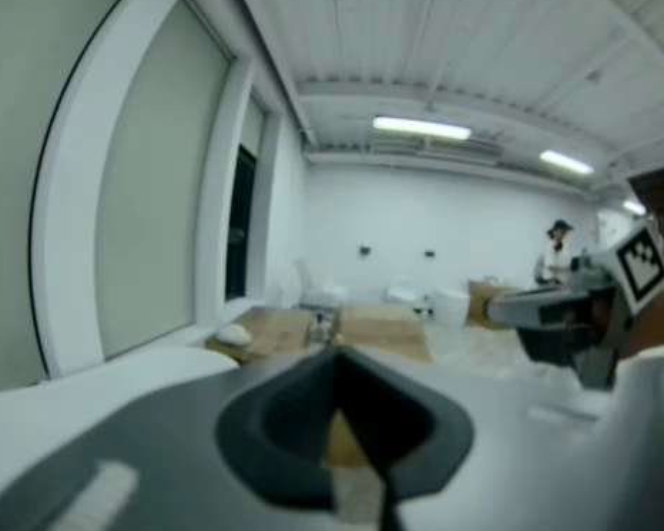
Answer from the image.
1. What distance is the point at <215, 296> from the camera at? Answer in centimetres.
Its depth is about 141.0 cm.
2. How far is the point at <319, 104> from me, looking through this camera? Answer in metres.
2.326 m from the camera.
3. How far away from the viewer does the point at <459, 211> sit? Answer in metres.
Close to 3.486 m.
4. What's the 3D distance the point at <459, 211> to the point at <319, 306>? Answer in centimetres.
307.6 cm or so.
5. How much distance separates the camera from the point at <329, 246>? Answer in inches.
About 147.4 in.
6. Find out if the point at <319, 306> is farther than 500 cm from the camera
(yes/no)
no
